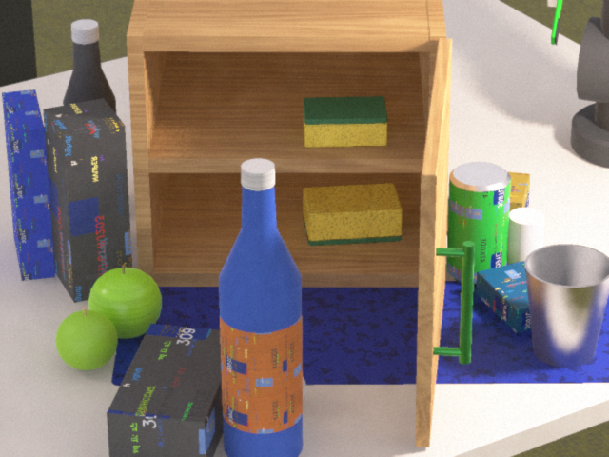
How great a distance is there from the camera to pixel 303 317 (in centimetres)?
221.9

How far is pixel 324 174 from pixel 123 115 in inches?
12.82

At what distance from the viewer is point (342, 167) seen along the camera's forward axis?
7.237ft

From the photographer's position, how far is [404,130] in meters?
2.26

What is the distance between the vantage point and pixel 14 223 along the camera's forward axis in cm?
231.5

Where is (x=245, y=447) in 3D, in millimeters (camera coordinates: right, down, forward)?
(-56, 205, 1970)

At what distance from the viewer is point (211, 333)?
2.08 m

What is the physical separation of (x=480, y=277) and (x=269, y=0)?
371 mm

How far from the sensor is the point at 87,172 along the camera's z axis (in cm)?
218.4

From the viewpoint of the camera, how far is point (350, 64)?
241.5cm

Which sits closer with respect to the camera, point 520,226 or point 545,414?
point 545,414

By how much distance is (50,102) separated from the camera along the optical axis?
2698 millimetres

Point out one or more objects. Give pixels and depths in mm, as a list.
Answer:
- cylinder (524,233): 2258 mm
- box (169,396): 1977 mm

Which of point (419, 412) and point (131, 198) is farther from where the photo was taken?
point (131, 198)

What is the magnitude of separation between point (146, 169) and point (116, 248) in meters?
0.10

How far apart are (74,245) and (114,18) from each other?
270.2 cm

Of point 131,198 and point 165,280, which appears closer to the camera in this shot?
point 165,280

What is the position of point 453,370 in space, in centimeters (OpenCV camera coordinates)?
(15.1, 14.4, 212.5)
